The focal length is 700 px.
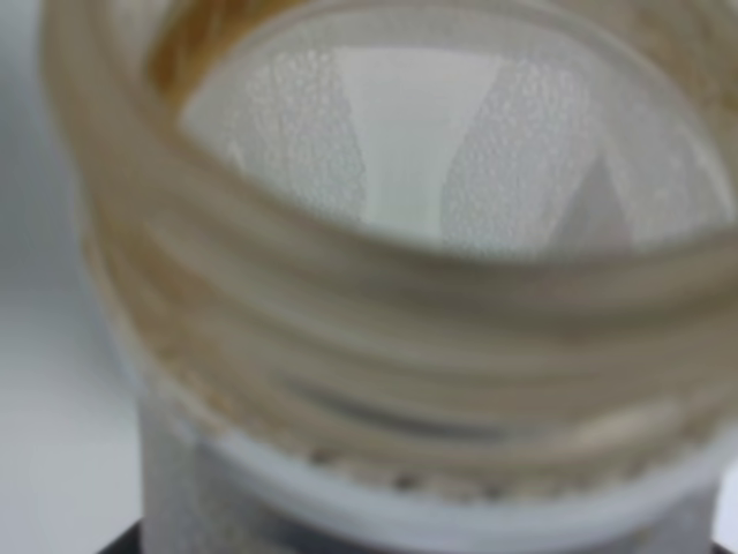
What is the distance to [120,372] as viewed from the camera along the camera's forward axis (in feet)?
0.853

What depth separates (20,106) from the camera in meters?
0.274

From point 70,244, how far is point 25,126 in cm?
5.1

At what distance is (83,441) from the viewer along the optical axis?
251 millimetres

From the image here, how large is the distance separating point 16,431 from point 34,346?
0.030 metres

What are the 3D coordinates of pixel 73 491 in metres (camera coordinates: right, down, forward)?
(-0.104, 0.074, 0.247)

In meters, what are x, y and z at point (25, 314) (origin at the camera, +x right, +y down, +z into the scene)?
(-0.125, 0.013, 0.256)

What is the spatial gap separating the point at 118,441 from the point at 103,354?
3.2 cm

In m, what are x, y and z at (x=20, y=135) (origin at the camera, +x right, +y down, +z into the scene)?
(-0.134, -0.054, 0.272)

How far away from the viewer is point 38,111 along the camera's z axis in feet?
0.902

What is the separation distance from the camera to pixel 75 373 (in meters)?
0.256

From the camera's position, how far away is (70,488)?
0.247 metres

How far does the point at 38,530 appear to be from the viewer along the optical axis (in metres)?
0.241

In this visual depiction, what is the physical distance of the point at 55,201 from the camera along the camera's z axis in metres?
0.268

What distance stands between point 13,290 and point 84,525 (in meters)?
0.088

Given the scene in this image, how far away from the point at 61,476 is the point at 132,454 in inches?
0.93

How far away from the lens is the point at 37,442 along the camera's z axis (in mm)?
247
